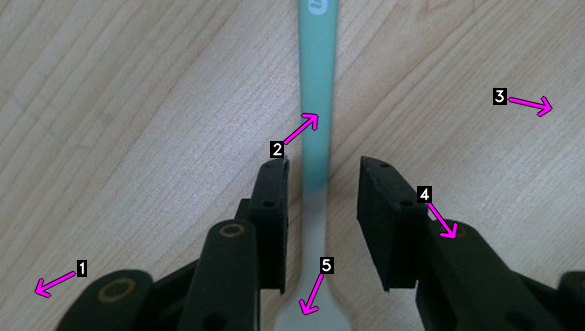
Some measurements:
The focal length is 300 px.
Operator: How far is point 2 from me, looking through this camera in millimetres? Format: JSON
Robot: {"estimate_mm": 116}
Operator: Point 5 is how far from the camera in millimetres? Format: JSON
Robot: {"estimate_mm": 126}
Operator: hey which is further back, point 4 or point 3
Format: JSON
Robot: {"estimate": "point 3"}
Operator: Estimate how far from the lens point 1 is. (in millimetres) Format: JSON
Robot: {"estimate_mm": 132}
